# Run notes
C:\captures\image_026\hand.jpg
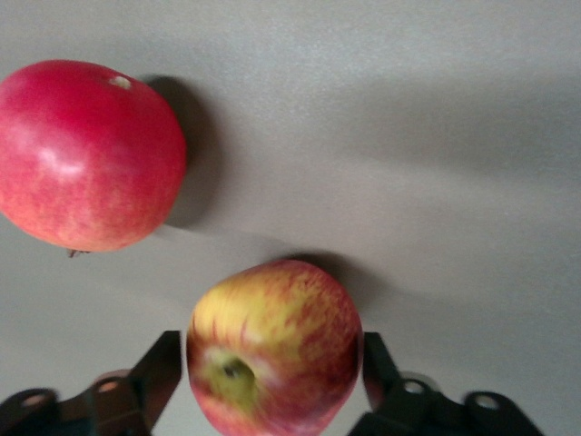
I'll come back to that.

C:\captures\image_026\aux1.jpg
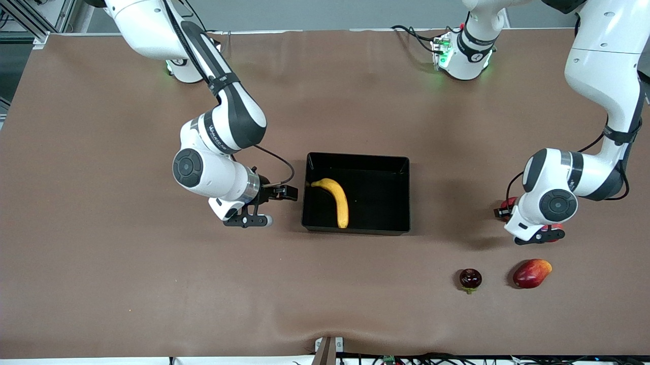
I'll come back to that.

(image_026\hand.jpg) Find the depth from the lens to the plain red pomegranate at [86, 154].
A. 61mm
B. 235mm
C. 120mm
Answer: C.
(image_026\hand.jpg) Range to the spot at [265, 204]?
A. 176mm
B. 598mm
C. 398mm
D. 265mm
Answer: A.
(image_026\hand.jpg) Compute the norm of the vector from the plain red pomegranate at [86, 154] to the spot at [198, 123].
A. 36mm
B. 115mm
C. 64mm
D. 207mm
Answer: C.
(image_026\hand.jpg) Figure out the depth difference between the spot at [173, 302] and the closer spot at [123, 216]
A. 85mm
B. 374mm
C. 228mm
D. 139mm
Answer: A.
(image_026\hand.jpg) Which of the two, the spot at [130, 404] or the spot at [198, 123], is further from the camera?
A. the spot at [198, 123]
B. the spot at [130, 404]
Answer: A.
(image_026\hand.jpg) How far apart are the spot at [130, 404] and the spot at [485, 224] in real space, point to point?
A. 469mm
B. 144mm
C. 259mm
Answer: B.
